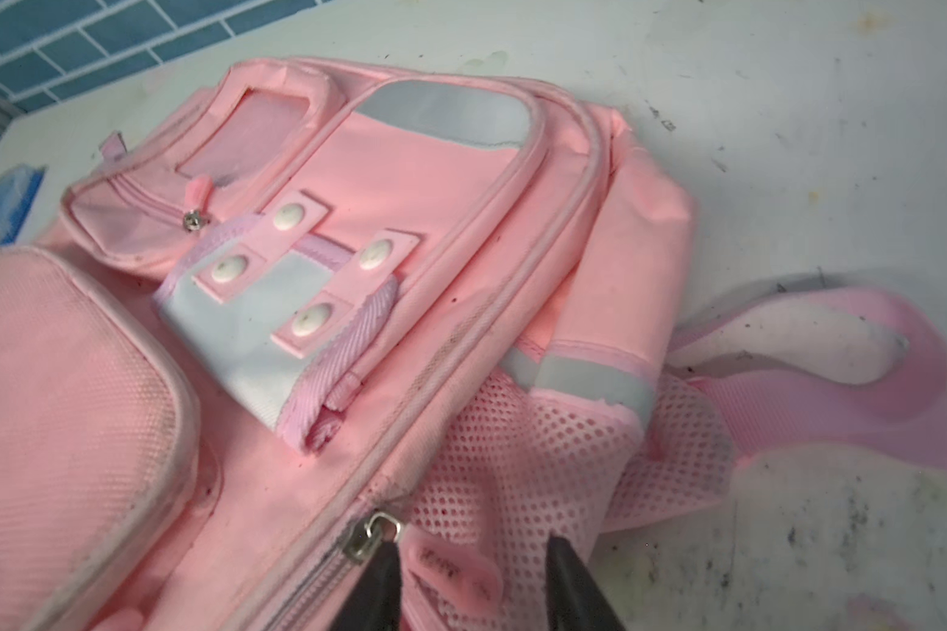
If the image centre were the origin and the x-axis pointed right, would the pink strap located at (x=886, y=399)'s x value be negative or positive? Positive.
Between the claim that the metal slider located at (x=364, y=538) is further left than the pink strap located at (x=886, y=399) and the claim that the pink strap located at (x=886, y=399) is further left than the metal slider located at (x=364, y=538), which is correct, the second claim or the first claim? The first claim.
